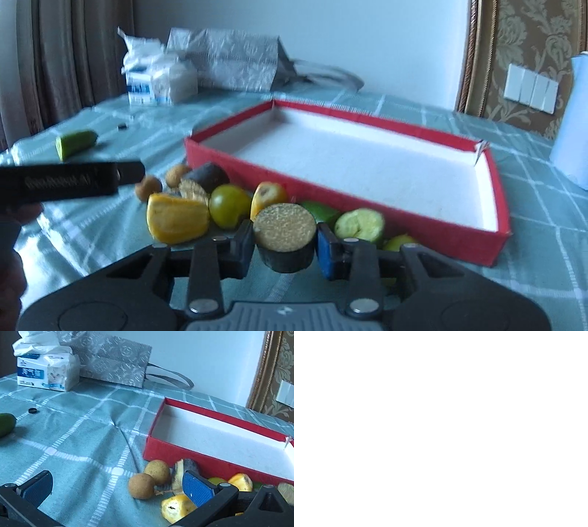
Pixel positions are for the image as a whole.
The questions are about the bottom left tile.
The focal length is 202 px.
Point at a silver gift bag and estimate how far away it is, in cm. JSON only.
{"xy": [112, 363], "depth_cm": 51.6}
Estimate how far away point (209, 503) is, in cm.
7.4
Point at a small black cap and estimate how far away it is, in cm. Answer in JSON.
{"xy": [32, 410], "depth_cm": 31.6}
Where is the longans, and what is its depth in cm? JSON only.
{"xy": [142, 485], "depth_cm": 18.3}
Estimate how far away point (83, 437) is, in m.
0.28
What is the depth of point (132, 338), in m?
0.76
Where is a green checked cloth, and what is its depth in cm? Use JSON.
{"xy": [66, 433], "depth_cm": 28.3}
